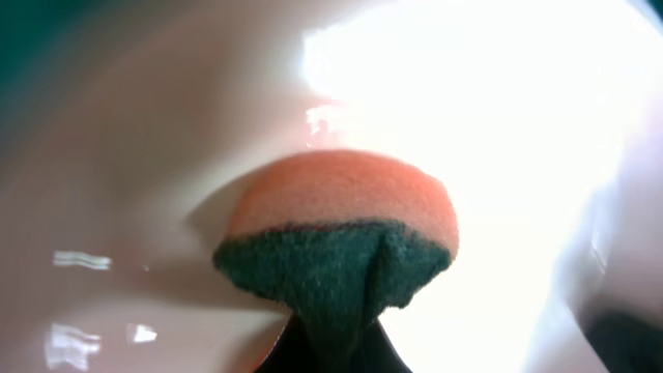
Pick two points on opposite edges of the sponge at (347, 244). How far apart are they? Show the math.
Actual size ≈ 5.4 cm
Edge pixels: (268, 167), (408, 303)
Apparent size = √((408 - 268)² + (303 - 167)²) = 195 px
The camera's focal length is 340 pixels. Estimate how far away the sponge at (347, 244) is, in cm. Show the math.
Depth = focal length × actual size / apparent size = 340 × 5.4 / 195 = 9.4 cm
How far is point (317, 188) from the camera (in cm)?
8.4
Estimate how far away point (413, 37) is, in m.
0.080
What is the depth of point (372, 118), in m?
0.086
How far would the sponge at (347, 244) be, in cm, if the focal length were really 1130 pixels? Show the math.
Depth = focal length × actual size / apparent size = 1130 × 5.4 / 195 = 31.3 cm
